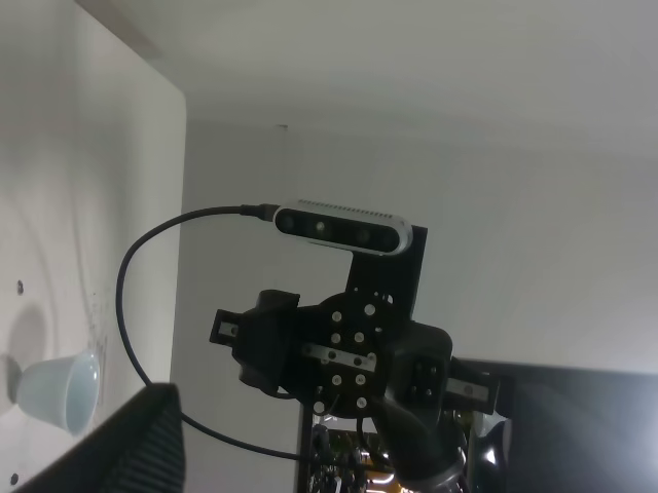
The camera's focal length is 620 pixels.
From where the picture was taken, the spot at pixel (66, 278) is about 18.9 inches away.
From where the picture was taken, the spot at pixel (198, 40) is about 28.8 inches away.
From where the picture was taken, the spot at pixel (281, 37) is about 27.3 inches away.
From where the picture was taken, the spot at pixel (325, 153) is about 51.9 inches away.
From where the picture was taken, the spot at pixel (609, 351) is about 52.5 inches away.
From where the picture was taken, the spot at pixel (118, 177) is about 22.7 inches away.
